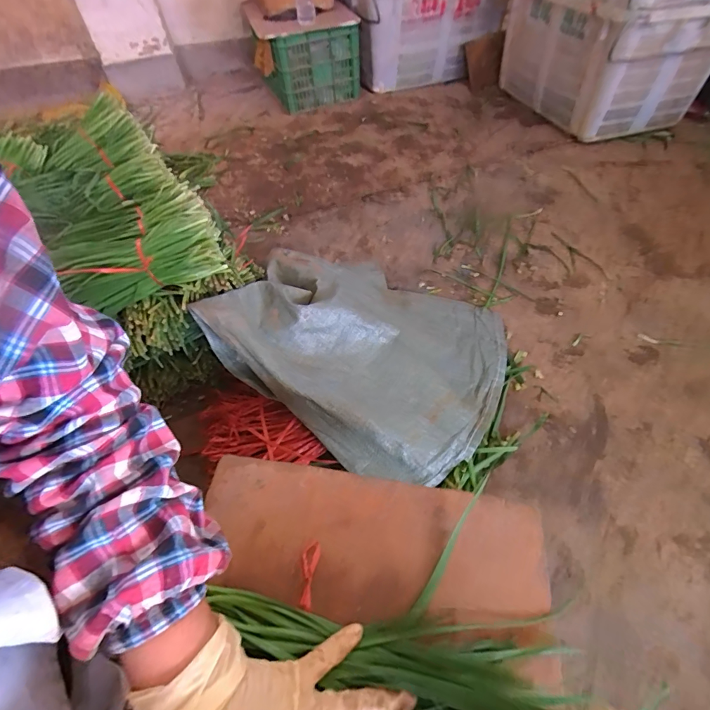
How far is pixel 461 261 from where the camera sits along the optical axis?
947 millimetres

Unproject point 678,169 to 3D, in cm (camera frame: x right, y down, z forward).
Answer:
(90.7, -52.1, 110.0)

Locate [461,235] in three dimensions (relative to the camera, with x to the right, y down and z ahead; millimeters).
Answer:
(267, -299, 985)

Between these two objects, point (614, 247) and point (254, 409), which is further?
point (614, 247)

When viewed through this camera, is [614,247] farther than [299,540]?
Yes

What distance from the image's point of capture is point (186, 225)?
1.883 ft

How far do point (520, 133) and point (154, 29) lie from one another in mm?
1335

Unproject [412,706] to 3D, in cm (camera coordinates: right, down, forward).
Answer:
(4.3, 25.8, 28.8)

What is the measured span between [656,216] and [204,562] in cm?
122.7

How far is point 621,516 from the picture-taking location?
587mm

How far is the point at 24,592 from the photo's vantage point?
0.641 feet

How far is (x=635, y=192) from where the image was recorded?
103.8 cm

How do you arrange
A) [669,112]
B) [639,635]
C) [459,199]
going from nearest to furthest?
1. [639,635]
2. [459,199]
3. [669,112]

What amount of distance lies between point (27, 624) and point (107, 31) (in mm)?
1865

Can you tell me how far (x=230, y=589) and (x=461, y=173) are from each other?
1.185 metres

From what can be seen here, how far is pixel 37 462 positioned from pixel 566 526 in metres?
0.644

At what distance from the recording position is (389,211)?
1.109m

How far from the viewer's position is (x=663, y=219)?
3.218ft

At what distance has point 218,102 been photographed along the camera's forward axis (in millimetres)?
1495

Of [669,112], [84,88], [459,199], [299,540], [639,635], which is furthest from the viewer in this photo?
[84,88]

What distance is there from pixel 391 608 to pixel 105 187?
2.951 ft

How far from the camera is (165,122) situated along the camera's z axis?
142.9cm

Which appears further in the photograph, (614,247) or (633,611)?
(614,247)
